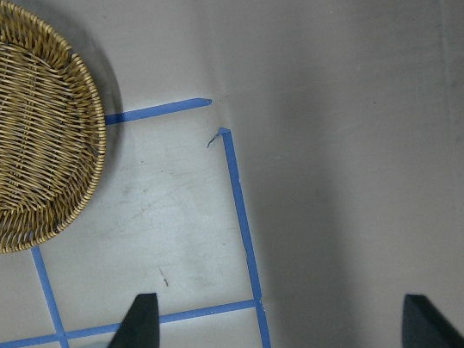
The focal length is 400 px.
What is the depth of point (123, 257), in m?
0.448
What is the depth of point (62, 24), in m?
0.401
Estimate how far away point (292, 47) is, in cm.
40.7
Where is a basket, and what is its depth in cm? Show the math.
Pixel: (30, 122)
Edge pixels: (34, 15), (34, 245)
Apparent span = 245 - 15 = 230 px
True span ≈ 22.1 cm
Distance = focal length × true span / apparent span = 400 × 22.1 / 230 = 38.4 cm
